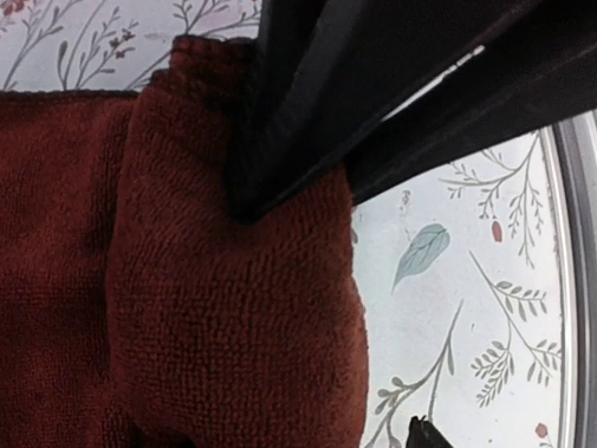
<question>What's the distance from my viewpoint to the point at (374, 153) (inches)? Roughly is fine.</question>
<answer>3 in.</answer>
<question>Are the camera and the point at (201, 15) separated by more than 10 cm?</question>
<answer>Yes.</answer>
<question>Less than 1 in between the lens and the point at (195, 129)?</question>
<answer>No.</answer>
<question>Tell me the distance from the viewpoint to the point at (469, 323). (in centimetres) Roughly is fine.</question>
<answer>13 cm.</answer>
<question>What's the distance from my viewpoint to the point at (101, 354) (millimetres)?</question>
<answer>93 mm.</answer>
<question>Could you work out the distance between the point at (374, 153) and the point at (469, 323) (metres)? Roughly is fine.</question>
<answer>0.09 m.</answer>
